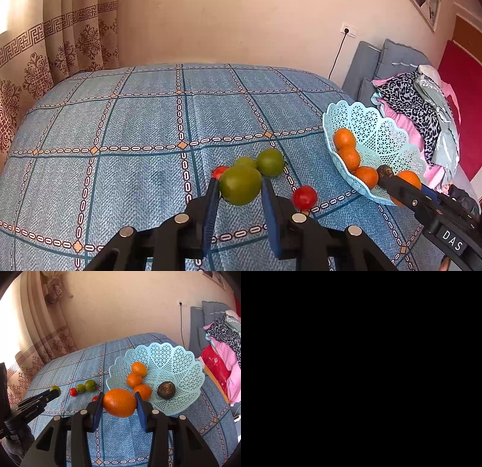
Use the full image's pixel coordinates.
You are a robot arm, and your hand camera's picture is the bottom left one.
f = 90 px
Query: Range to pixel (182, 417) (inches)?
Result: 2.5 in.
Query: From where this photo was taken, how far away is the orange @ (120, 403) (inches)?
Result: 3.8 in.
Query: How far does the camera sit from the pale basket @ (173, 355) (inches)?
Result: 9.0 in.
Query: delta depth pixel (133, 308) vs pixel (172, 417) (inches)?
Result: 32.8 in.
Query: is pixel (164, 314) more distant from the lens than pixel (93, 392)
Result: Yes.
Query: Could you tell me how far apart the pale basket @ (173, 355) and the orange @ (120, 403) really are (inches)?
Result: 8.5 in.
